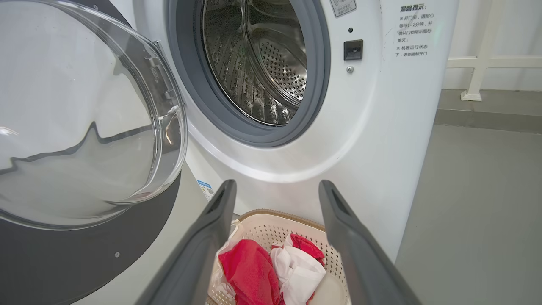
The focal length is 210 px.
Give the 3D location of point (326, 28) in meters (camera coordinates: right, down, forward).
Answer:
(0.073, -0.164, 0.266)

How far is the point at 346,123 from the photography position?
0.323 metres

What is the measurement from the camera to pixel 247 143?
19.13 inches

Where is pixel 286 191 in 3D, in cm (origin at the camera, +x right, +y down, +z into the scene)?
(3.6, 8.6, 47.2)

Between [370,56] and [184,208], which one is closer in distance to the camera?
[370,56]

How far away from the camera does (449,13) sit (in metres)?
0.185

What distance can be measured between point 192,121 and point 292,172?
0.303 meters

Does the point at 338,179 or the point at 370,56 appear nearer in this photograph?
the point at 370,56

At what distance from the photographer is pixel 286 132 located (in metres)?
0.397

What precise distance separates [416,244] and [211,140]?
59.7cm

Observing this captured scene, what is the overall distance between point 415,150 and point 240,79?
0.566 metres

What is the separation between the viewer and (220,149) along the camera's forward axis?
55.7 centimetres

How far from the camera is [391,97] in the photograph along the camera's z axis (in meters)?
0.252

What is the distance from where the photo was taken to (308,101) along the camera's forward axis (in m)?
0.333

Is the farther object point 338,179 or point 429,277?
point 429,277

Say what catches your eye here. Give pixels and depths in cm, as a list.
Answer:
- drum [254,64]: 71.3 cm
- clothes [254,262]: 42.0 cm

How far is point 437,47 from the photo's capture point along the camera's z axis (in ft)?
0.667

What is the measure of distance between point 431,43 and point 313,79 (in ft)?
0.474
